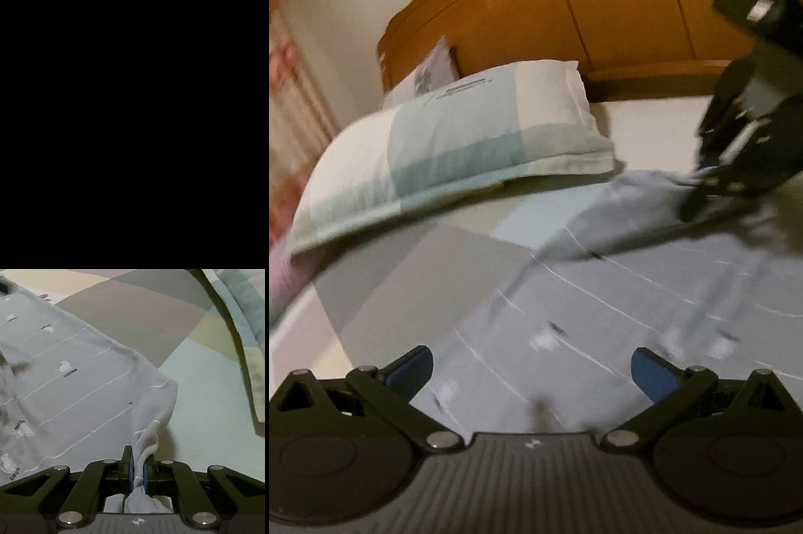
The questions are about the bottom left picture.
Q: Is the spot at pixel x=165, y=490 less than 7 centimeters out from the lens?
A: no
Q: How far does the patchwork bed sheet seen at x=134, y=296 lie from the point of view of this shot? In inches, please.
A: Roughly 16.7 inches.
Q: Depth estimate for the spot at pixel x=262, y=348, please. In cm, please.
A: Roughly 26.4 centimeters from the viewpoint.
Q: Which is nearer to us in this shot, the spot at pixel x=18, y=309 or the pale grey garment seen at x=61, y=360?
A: The pale grey garment seen at x=61, y=360, by the look of it.
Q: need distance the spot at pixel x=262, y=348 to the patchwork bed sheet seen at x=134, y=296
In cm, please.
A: It comes to 27.5 centimeters.
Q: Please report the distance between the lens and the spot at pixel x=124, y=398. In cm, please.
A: Maybe 25.0 centimeters.
